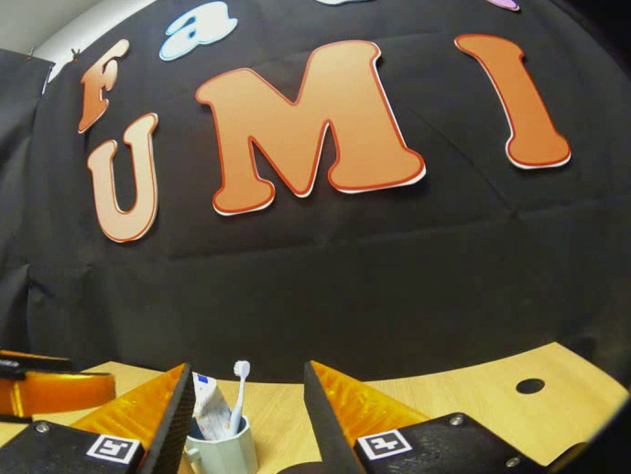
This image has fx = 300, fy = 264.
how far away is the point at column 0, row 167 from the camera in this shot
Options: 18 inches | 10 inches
18 inches
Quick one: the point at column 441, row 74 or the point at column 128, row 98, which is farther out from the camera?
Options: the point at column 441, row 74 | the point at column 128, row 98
the point at column 128, row 98
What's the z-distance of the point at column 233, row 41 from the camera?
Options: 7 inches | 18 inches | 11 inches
18 inches
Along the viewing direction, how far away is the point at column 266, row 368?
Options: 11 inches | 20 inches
20 inches
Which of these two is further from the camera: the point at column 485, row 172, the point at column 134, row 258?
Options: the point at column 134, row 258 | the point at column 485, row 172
the point at column 134, row 258
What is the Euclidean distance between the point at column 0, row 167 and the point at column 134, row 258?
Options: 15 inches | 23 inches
23 inches
